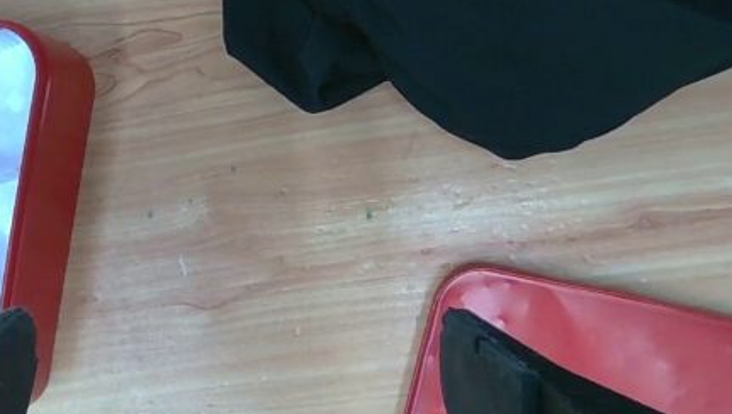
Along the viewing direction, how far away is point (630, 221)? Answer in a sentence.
The range from the camera to point (630, 221) is 34.6 centimetres.
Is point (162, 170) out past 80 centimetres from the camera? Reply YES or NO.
NO
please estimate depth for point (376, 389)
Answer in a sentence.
Point (376, 389) appears at a camera distance of 34.8 centimetres.
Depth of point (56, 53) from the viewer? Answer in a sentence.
Point (56, 53) has a depth from the camera of 29.4 centimetres.
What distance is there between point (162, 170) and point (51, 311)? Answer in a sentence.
The actual distance between point (162, 170) and point (51, 311) is close to 8.6 centimetres.
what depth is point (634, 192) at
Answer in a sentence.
In this image, the depth of point (634, 192) is roughly 34.5 centimetres.
